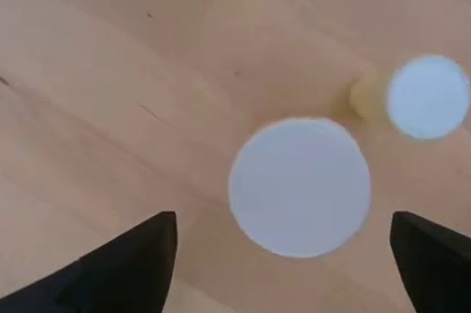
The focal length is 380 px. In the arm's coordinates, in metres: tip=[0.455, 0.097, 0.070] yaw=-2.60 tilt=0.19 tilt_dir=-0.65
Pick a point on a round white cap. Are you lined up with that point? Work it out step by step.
Round white cap: pixel (301, 187)
Where the gripper would land: (289, 215)
Offset right in the image ≈ 0.003 m
Offset up in the image ≈ 0.009 m
Image right, in the arm's axes = (cos(yaw), sin(yaw)) = (cos(-2.60), sin(-2.60)) = (-0.857, -0.516)
Image up, in the arm's axes = (-sin(yaw), cos(yaw)) = (0.516, -0.857)
Move = offset right * image right + offset up * image up = 0.003 * (-0.857, -0.516) + 0.009 * (0.516, -0.857) = (0.002, -0.009) m
New position = tip + move = (0.455, 0.097) + (0.002, -0.009) = (0.457, 0.088) m
Distance to move = sqrt(0.002^2 + (-0.009)^2) = 0.009 m
Lined up (within 0.02 m)? 0.009 < 0.02, so yes
